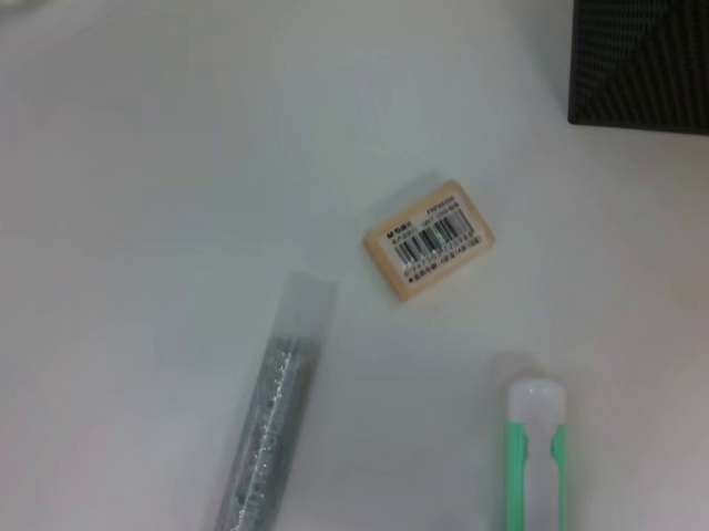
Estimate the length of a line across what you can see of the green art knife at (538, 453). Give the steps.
Physical size ≈ 1.6 cm
Edges: (505, 453), (566, 454)
Size in the image = √((566 − 505)² + (454 − 453)²) = 61 px
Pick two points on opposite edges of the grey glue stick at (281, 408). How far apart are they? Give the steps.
Physical size ≈ 1.5 cm
Edges: (251, 399), (304, 415)
Size in the image = √((304 − 251)² + (415 − 399)²) = 55 px
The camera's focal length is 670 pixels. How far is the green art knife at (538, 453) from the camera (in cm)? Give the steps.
Depth = focal length × physical size ÷ size in the image = 670 × 1.6 ÷ 61 = 17.6 cm
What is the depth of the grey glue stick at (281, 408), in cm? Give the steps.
Depth = focal length × physical size ÷ size in the image = 670 × 1.5 ÷ 55 = 18.3 cm
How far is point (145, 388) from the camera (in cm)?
18.9
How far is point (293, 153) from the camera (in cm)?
20.1
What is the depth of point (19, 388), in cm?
18.9
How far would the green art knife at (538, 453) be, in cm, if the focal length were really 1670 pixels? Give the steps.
Depth = focal length × physical size ÷ size in the image = 1670 × 1.6 ÷ 61 = 43.8 cm
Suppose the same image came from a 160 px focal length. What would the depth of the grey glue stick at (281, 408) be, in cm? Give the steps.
Depth = focal length × physical size ÷ size in the image = 160 × 1.5 ÷ 55 = 4.4 cm
